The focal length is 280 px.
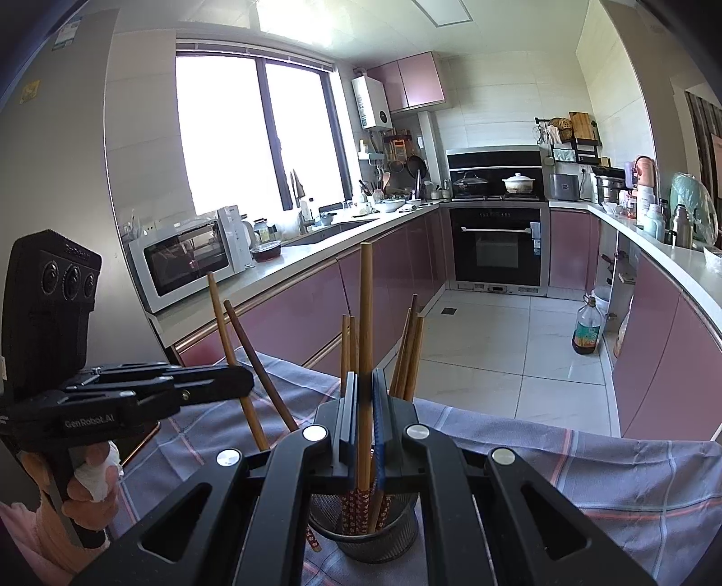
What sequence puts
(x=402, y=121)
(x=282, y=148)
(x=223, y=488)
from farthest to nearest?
1. (x=402, y=121)
2. (x=282, y=148)
3. (x=223, y=488)

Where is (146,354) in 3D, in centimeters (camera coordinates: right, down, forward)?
(-46.7, 9.2, 46.1)

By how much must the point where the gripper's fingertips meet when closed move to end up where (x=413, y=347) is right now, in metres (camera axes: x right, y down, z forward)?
(0.035, -0.011, 0.067)

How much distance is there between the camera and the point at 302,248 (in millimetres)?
1129

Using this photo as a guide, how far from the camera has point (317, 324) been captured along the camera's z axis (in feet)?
3.451

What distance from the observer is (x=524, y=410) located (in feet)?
3.557

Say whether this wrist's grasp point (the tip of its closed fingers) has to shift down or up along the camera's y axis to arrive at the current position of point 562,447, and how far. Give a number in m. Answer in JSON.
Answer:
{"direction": "down", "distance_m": 0.114}

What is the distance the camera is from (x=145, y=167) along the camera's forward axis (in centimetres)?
80.4

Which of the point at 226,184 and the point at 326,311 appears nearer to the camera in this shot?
the point at 326,311

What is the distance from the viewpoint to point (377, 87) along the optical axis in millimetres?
1919

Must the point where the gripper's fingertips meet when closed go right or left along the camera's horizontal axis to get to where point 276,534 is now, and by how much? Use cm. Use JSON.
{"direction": "left", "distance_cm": 1.9}

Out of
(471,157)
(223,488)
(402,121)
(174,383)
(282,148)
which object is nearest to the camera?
(223,488)

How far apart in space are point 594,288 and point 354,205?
6.309ft

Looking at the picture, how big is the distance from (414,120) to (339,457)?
298.1 centimetres

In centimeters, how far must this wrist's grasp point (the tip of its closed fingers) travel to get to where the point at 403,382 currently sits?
7.2

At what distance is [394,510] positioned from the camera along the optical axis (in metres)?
0.185

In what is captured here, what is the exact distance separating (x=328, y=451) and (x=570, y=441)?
1.007 ft

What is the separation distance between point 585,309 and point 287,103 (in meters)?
2.413

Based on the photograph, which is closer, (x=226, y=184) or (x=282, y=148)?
(x=226, y=184)

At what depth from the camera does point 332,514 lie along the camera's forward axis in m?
0.206

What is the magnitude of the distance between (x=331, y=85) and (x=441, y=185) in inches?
55.48

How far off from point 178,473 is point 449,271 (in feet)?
7.801

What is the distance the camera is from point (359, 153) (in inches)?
80.53

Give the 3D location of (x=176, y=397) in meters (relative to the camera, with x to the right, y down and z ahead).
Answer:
(-0.092, 0.042, 0.110)

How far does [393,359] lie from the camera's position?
5.454 ft

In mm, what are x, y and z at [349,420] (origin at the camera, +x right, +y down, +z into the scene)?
(-4, 35, 85)

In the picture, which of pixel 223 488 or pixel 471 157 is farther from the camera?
pixel 471 157
